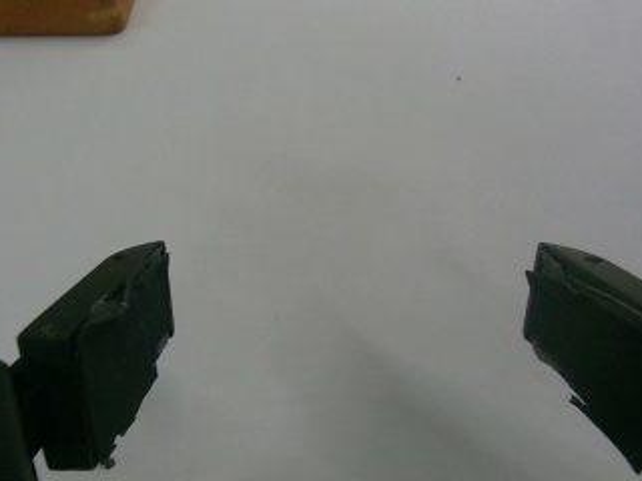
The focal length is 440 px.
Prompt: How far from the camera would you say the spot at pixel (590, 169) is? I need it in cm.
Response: 19.9 cm

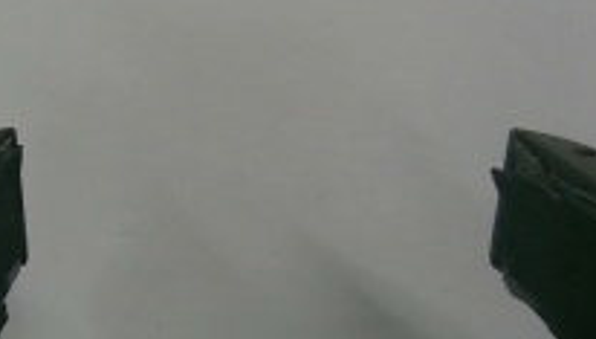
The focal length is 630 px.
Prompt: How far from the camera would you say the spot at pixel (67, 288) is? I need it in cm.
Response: 12.2 cm

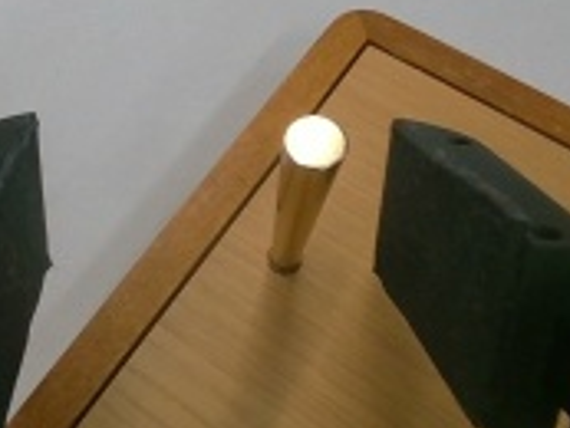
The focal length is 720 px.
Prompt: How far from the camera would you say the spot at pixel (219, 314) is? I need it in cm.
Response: 13.7 cm

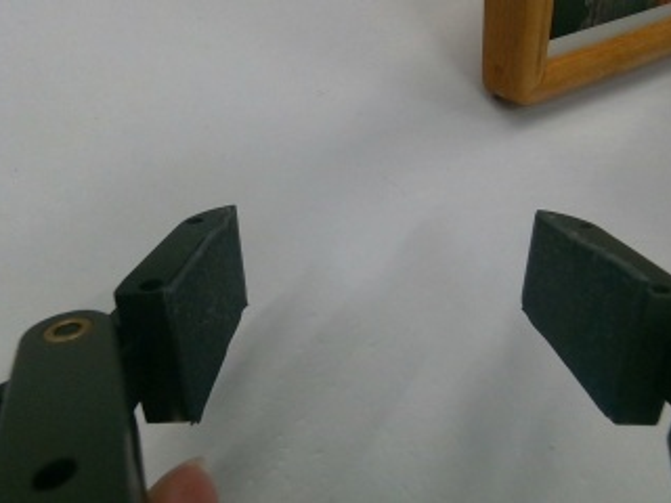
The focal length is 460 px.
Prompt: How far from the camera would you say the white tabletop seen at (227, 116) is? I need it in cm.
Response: 16.3 cm

